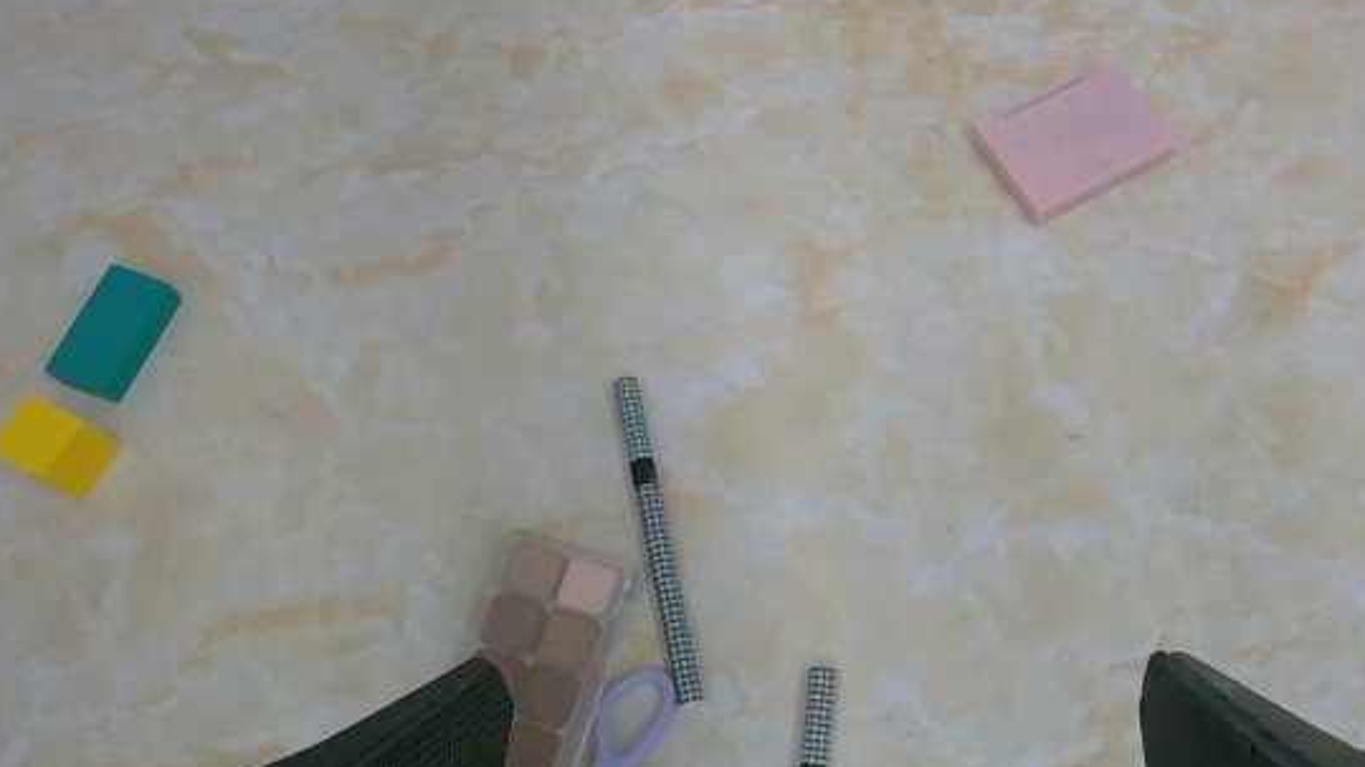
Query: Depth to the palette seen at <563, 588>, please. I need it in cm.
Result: I'd say 40.3 centimeters.
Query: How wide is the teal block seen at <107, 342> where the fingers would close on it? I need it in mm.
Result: Approximately 31 millimeters.
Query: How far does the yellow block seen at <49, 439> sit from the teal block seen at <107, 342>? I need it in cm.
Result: roughly 4.7 centimeters
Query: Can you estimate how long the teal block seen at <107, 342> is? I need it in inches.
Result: close to 2.0 inches
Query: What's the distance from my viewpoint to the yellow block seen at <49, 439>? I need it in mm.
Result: 388 millimeters.
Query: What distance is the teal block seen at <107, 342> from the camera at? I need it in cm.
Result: It's roughly 41.4 centimeters from the lens.
